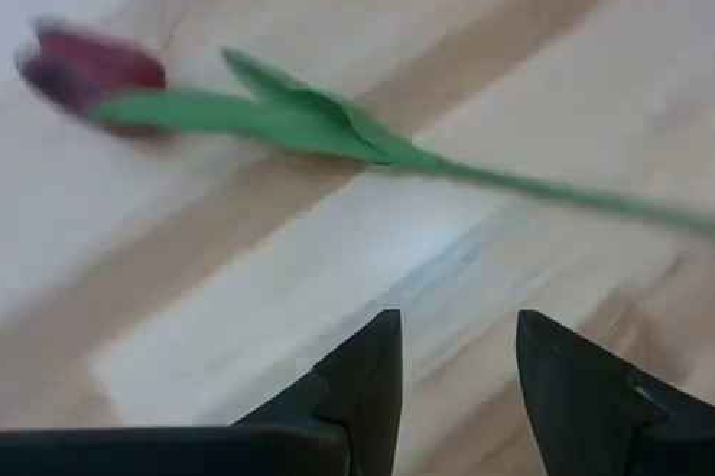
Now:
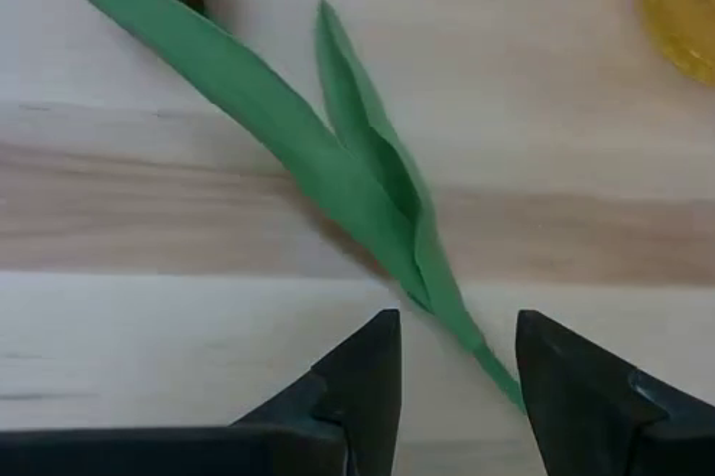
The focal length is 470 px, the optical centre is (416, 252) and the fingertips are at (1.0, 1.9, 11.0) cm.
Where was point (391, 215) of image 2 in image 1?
[332, 125]
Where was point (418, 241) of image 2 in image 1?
[358, 130]
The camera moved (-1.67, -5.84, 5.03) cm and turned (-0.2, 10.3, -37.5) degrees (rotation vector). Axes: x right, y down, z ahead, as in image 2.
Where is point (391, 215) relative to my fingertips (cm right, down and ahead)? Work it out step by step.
Match in image 1: (332, 125)
Lens distortion: small
Corrected for the turn = (332, 125) rotated by (0.2, -10.3, 37.5) degrees = (348, 66)
Parallax in y = 66 - 215 = -149 px
Pixels from centre = 66 - 252 = -186 px
Depth = (focal length · move down - pixels from centre · move ahead) / parallax = (470 · (-5.84) - (-186) · 5.03) / (-149) = (-2744.8 - (-935.58)) / (-149) = -1809.22 / (-149) = 12.1 cm
Right of the camera = (x - centre x) · depth / focal length = (391 - 416) · 12.1 / 470 = -0.6 cm
Down from the camera = (y - centre y) · depth / focal length = (215 - 252) · 12.1 / 470 = -1.0 cm
Offset = (right, down, depth) - fingertips = (-0.6, -1.0, 12.1) - (1.0, 1.9, 11.0) = (-1.6, -2.9, 1.1) cm
Between the fingers? no
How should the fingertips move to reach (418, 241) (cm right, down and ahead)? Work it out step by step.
Match in image 1: (358, 130)
Lens distortion: small
Corrected for the turn = (358, 130) rotated by (0.2, -10.3, 37.5) degrees = (366, 88)
Parallax in y = 88 - 241 = -153 px
Pixels from centre = 88 - 252 = -164 px
Depth = (focal length · move down - pixels from centre · move ahead) / parallax = (470 · (-5.84) - (-164) · 5.03) / (-153) = (-2744.8 - (-824.92)) / (-153) = -1919.88 / (-153) = 12.5 cm
Right of the camera = (x - centre x) · depth / focal length = (418 - 416) · 12.5 / 470 = 0.1 cm
Down from the camera = (y - centre y) · depth / focal length = (241 - 252) · 12.5 / 470 = -0.3 cm
Offset = (right, down, depth) - fingertips = (0.1, -0.3, 12.5) - (1.0, 1.9, 11.0) = (-0.9, -2.2, 1.5) cm
Between the fingers? no
